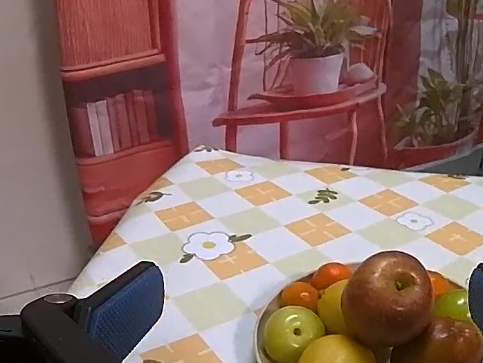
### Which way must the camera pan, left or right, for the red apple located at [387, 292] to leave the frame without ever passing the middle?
left

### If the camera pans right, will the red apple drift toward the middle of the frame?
yes

